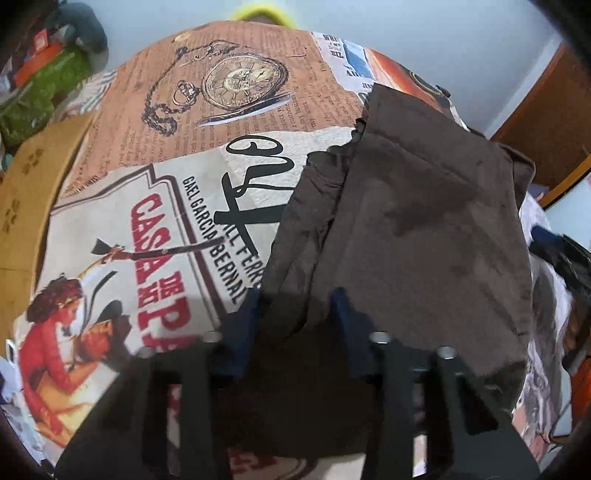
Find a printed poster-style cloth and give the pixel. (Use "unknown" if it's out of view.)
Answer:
(155, 228)
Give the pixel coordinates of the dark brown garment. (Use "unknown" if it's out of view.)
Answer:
(413, 236)
